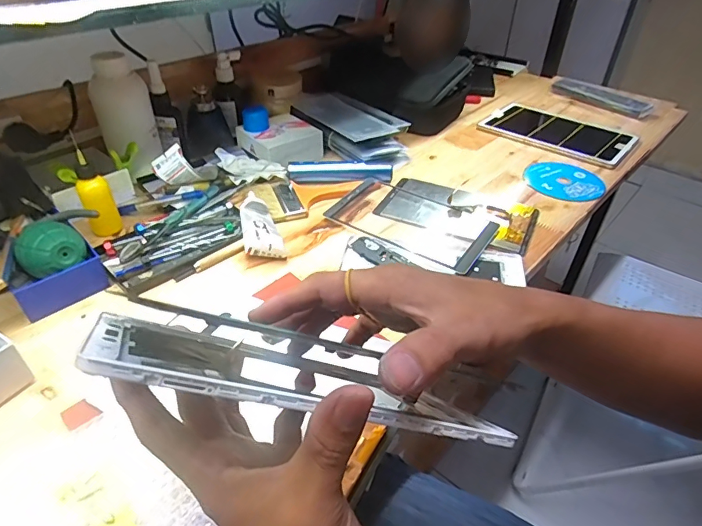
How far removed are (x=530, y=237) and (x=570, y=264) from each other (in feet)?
2.705

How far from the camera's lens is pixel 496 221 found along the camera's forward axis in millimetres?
603

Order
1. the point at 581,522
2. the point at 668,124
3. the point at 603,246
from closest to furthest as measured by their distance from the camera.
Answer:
the point at 668,124 < the point at 581,522 < the point at 603,246

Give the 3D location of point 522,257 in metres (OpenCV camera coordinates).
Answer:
(0.203, -0.007, 0.548)

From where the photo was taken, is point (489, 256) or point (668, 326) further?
point (489, 256)

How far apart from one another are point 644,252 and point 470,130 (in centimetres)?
131.9

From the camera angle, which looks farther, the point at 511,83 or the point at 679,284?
the point at 511,83

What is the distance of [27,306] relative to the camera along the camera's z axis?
17.61 inches

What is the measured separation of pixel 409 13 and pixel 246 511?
111.5 centimetres

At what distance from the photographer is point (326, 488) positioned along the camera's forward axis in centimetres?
18.5

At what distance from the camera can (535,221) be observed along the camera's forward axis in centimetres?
61.1

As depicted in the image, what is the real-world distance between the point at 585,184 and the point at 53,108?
0.747m

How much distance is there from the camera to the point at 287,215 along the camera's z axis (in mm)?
601

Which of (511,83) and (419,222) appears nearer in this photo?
(419,222)

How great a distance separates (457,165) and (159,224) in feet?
1.440

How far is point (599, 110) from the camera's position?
898mm

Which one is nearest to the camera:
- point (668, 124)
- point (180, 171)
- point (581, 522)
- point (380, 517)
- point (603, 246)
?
point (380, 517)

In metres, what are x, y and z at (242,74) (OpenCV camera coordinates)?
(-0.175, -0.304, 0.743)

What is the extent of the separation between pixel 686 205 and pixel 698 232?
4.26 inches

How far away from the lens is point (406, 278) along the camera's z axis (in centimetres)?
25.4

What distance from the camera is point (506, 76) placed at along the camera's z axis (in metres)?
1.032

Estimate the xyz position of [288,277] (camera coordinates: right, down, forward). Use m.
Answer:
(-0.070, 0.016, 0.511)

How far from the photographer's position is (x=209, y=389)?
0.173 m
